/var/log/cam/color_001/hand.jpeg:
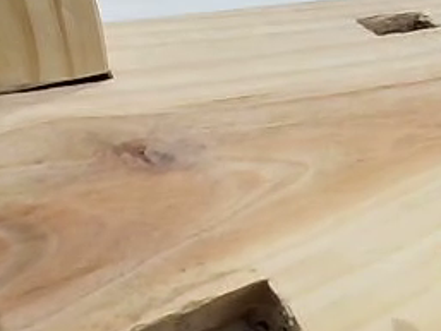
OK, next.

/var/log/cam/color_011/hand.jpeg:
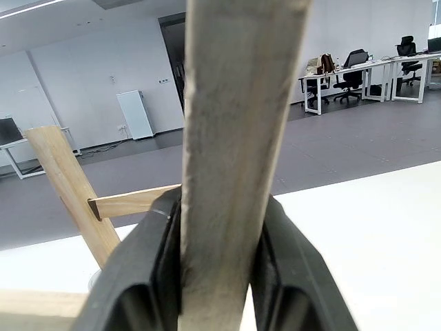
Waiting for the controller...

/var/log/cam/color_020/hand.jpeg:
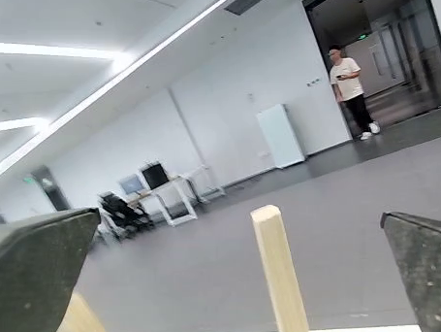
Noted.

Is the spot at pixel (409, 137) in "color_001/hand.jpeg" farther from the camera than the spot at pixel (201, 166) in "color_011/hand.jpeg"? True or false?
true
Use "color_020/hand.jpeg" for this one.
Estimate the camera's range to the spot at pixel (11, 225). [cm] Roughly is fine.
7 cm
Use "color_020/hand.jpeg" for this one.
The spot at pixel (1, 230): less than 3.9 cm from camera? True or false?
false
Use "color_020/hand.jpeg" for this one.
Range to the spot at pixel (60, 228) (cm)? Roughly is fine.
8 cm
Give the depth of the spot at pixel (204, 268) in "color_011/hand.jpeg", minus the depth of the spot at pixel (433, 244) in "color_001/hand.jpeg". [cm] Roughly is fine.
-6 cm
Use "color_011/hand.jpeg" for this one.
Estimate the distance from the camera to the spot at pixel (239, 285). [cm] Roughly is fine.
7 cm
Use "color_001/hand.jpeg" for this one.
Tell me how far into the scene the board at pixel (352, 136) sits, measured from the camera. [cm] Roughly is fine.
15 cm
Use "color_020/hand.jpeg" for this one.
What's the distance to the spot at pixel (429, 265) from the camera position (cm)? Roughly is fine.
7 cm
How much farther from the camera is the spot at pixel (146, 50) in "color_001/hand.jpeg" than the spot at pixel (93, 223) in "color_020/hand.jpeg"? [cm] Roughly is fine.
7 cm
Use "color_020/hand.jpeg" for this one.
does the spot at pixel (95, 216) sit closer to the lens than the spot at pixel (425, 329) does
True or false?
false
